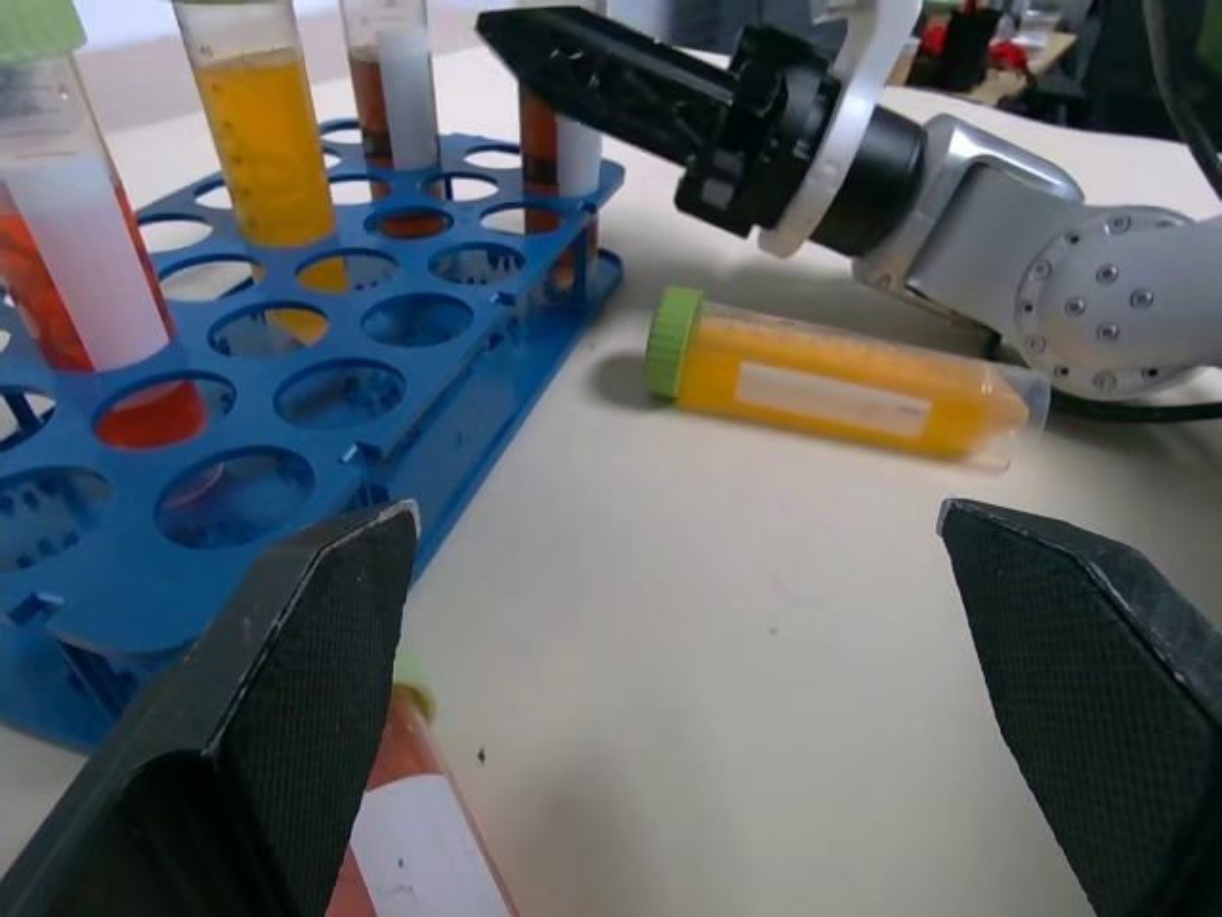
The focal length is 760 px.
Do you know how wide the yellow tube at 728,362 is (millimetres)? Roughly 33 millimetres.
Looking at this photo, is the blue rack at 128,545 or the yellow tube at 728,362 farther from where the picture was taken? That would be the yellow tube.
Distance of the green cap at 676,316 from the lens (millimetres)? Somewhere near 241 millimetres.
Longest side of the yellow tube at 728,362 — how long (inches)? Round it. close to 5 inches
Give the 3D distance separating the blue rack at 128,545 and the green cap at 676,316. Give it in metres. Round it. Estimated: 0.16 metres.
